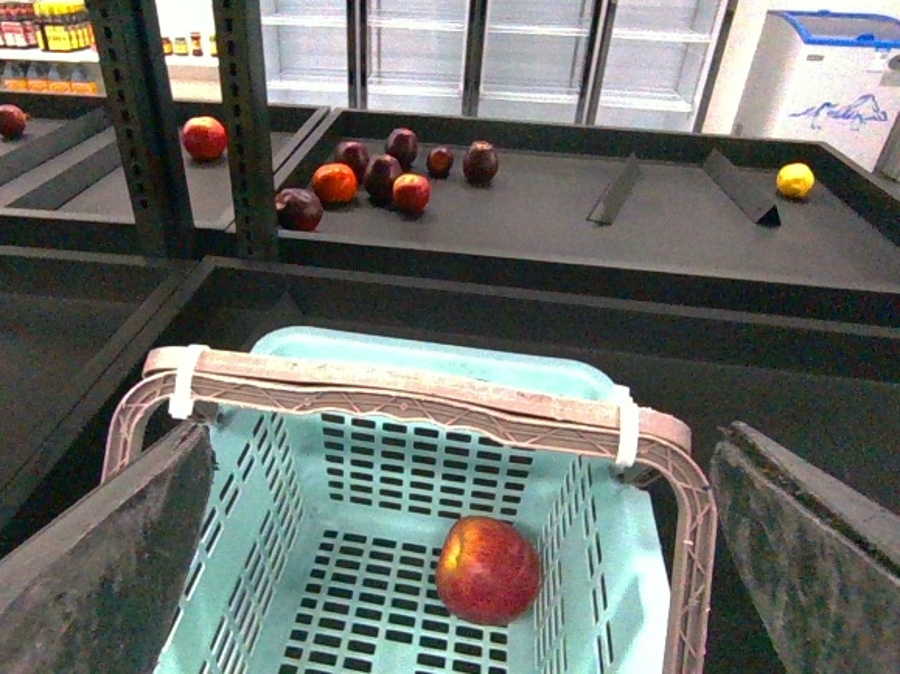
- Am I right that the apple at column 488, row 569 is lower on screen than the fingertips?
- yes
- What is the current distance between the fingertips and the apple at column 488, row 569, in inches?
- 17.0 in
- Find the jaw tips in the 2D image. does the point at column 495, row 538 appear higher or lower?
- lower
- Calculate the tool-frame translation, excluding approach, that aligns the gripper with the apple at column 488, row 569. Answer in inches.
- 2.4 in right; 13.9 in down
